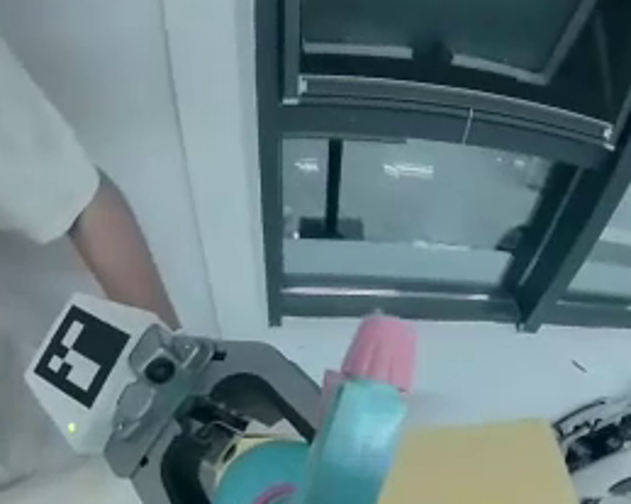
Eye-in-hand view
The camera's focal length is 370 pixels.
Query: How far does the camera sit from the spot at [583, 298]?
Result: ~1.358 meters.
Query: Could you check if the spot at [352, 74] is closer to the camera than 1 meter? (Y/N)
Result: Y.
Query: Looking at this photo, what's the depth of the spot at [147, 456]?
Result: ~0.185 meters.
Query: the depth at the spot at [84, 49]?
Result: ~0.475 meters.
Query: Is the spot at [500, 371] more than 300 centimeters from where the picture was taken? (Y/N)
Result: N.
